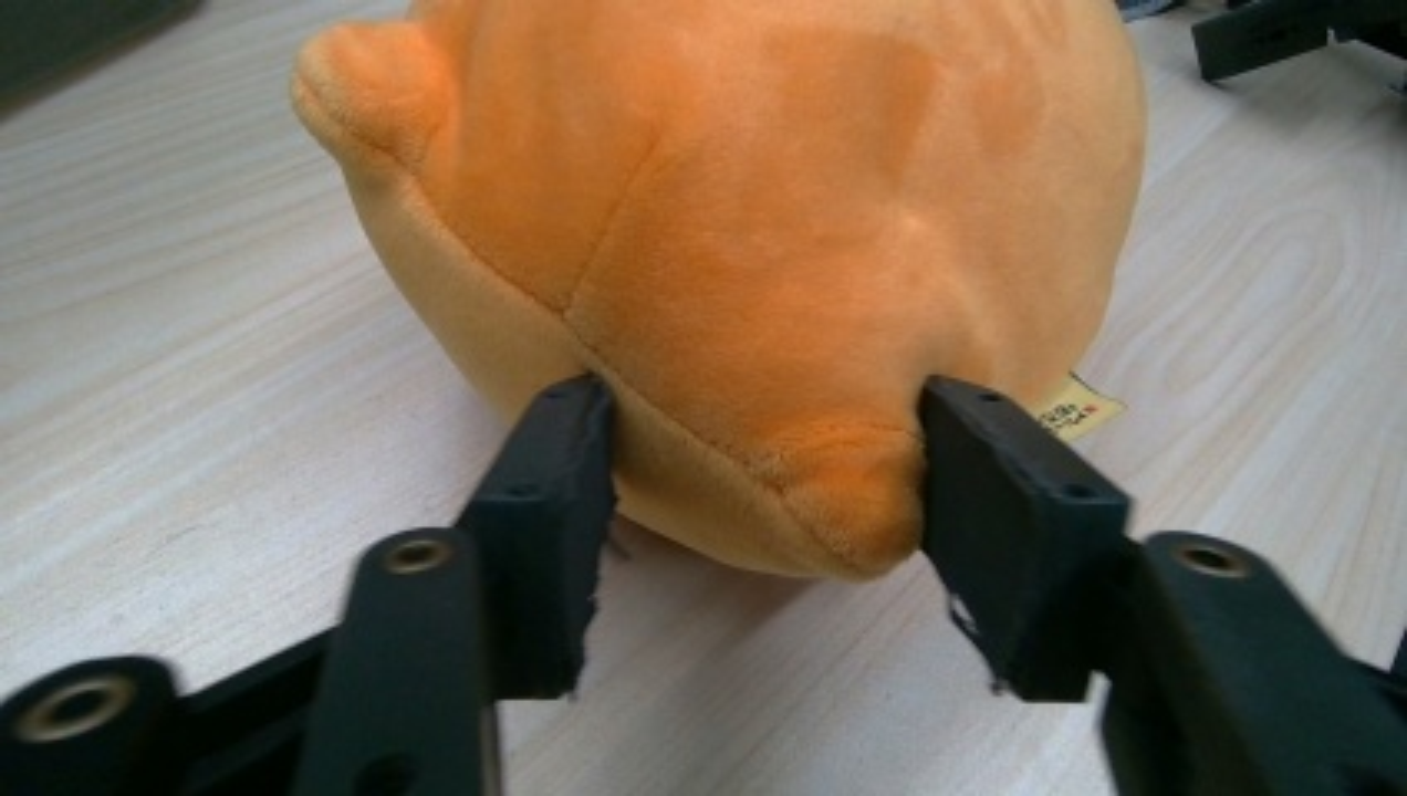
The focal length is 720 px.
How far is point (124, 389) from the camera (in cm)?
15.6
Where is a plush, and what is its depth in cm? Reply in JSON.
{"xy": [764, 207], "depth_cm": 8.5}
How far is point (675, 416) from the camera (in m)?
0.09
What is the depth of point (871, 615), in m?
0.15
